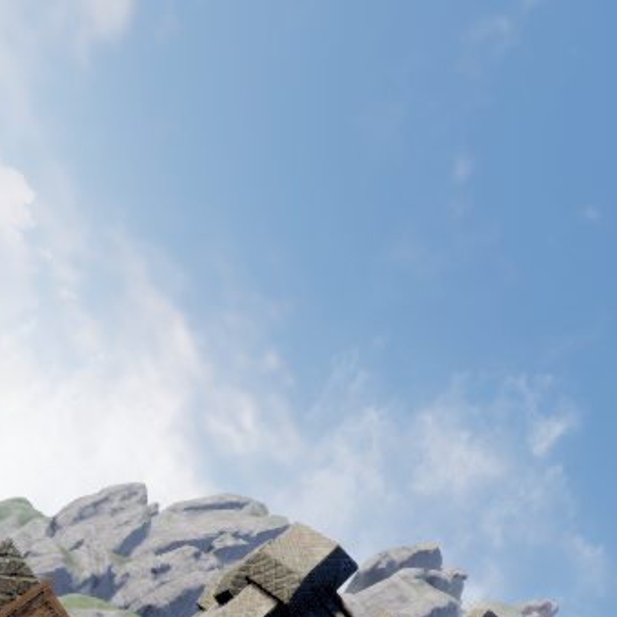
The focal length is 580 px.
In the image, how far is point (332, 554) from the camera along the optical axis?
12.5 m

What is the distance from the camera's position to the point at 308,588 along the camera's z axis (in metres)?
12.1

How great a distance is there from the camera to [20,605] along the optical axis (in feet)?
31.9

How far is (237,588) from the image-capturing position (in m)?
13.9

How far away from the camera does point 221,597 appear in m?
14.3

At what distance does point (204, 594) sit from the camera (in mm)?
16311
